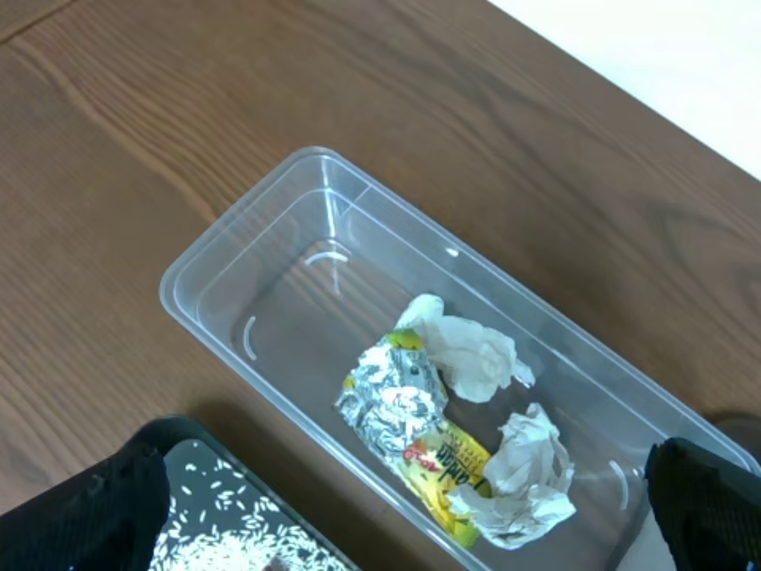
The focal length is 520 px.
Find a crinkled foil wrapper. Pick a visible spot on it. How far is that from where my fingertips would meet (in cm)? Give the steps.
Where the fingertips would meet: pixel (399, 468), depth: about 9.5 cm
Crinkled foil wrapper: pixel (392, 402), depth: about 31.5 cm
Forward = object depth - fingertip depth = 31.5 - 9.5 = 22.0 cm
Right of the fingertips: about -0.7 cm
Down from the fingertips: about 3.7 cm
Total distance = sqrt(forward^2 + right^2 + down^2) = sqrt(22.0^2 + (-0.7)^2 + 3.7^2) = 22.3 cm
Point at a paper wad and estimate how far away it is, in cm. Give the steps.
Location: (530, 470)
Edges: (485, 537), (558, 443)
Apparent size = sqrt((558 - 485)^2 + (537 - 443)^2) = 119 px
Physical size: about 7.4 cm
Depth = focal length * physical size / apparent size = 520 * 7.4 / 119 = 32.3 cm
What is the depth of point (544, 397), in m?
0.363
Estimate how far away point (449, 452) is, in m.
0.330
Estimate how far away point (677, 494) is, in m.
0.083
